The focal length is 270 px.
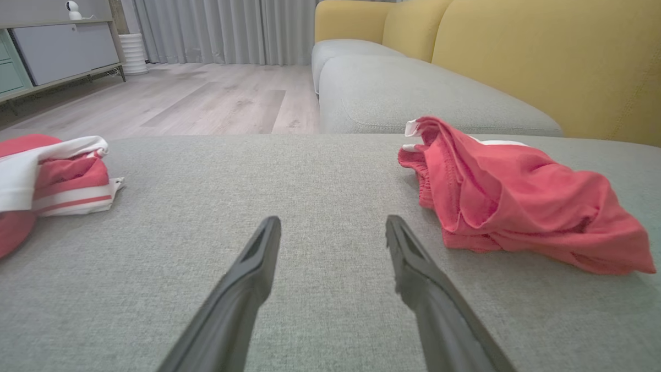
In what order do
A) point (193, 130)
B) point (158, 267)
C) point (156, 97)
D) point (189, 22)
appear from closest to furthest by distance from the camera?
point (158, 267) → point (193, 130) → point (156, 97) → point (189, 22)

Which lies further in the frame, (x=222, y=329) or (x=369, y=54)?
(x=369, y=54)

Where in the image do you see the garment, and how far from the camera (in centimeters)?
(508, 201), 14.8 centimeters

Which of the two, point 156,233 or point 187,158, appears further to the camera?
point 187,158

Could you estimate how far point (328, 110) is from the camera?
85.6 centimetres

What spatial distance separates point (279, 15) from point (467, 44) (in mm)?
2694

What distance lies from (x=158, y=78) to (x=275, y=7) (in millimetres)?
1526

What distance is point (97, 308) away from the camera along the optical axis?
0.496 feet

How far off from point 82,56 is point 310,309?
8.821 ft

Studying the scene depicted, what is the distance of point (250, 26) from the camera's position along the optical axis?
3.204 meters

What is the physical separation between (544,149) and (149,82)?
2894 millimetres

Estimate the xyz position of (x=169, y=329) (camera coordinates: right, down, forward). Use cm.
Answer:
(-9.0, 8.0, 14.3)

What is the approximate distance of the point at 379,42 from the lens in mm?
2524

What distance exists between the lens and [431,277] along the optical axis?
7.2 centimetres

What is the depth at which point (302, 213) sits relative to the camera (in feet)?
0.737

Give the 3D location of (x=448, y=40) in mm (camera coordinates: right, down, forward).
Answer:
(572, -706, 1326)

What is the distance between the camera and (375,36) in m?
2.506

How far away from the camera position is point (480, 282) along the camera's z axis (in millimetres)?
171
